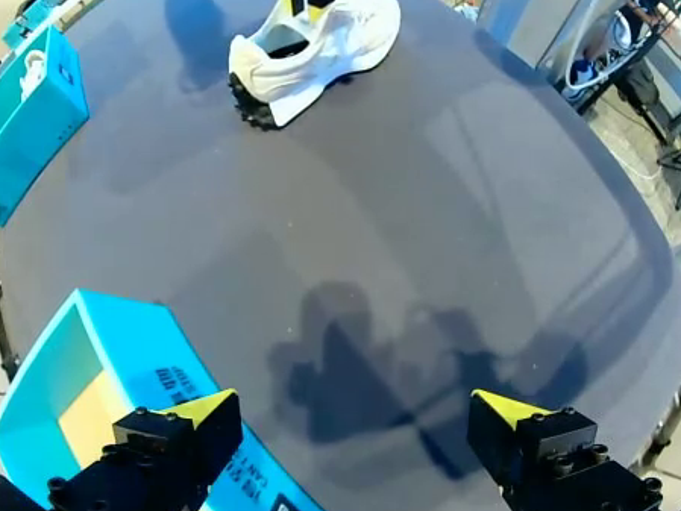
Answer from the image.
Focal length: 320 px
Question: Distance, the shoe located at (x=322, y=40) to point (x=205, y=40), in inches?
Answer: From the shoe located at (x=322, y=40) to point (x=205, y=40) it is 11.1 in.

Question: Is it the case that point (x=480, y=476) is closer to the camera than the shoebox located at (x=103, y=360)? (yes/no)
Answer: No.

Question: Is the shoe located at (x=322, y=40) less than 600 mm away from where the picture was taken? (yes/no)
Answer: Yes.

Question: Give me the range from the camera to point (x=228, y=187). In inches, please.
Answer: From where the picture was taken, point (x=228, y=187) is about 14.1 in away.

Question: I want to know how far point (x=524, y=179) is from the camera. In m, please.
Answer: The range from the camera to point (x=524, y=179) is 0.352 m.

